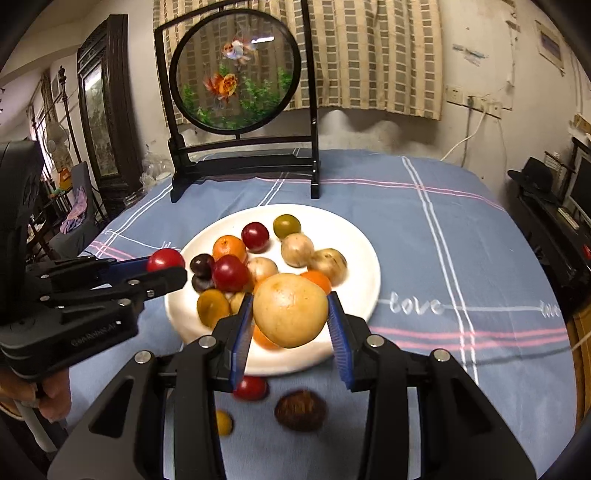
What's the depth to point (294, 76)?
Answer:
0.357 metres.
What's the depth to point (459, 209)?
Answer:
0.342 metres.
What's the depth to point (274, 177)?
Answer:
0.524 metres.
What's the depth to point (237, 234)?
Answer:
0.345 metres.
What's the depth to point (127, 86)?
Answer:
0.950 metres.
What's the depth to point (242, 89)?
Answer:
0.387 metres.
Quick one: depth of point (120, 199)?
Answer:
1.335 metres.
